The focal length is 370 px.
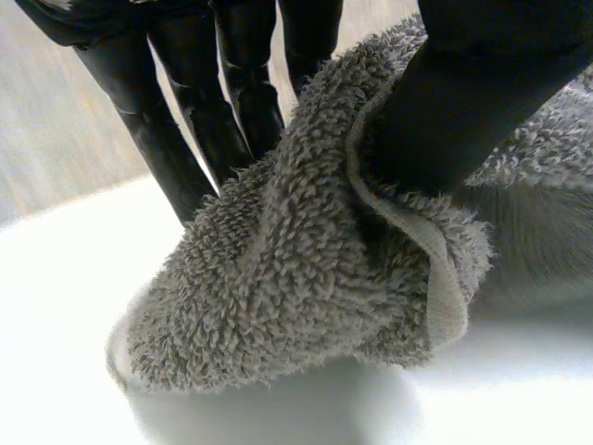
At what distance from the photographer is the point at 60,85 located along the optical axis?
0.569 metres

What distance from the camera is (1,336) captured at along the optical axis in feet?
0.731

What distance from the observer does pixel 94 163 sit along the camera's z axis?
2.059 ft

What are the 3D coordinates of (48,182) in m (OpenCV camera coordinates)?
(-0.420, -0.073, 0.609)

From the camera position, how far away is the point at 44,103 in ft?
1.872

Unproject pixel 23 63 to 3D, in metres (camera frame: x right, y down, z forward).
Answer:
(-0.413, -0.245, 0.544)

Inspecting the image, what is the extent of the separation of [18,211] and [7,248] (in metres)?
0.323

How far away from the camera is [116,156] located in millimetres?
634

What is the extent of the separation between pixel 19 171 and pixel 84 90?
0.173 metres

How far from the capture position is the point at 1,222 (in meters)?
0.439

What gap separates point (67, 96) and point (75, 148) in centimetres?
8.3

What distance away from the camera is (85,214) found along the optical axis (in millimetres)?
384

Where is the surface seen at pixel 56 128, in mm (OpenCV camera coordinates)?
(-394, -159, 590)

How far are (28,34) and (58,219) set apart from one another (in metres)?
0.339

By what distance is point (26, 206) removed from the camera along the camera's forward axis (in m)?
0.613

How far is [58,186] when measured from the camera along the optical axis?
622 mm
